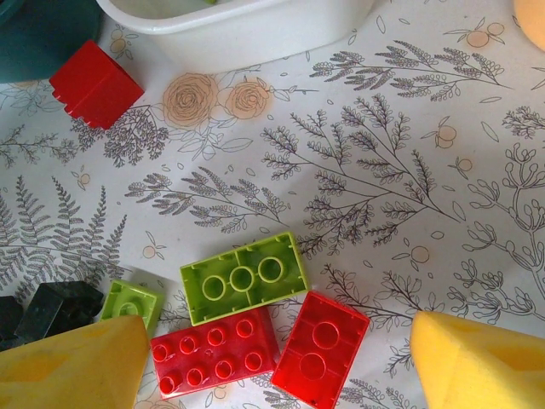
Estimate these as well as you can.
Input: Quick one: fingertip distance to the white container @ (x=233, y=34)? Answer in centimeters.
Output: 14.7 cm.
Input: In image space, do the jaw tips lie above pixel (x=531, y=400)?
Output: Yep.
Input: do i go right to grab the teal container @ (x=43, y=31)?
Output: Nope.
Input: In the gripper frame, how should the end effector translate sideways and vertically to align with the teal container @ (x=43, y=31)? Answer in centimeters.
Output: 14.4 cm left, 8.2 cm up.
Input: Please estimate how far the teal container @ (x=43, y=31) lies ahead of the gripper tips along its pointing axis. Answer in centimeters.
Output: 16.3 cm.
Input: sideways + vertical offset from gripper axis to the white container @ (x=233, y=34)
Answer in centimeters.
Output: 2.2 cm left, 7.9 cm up.
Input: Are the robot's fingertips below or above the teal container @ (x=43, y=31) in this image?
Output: Below.
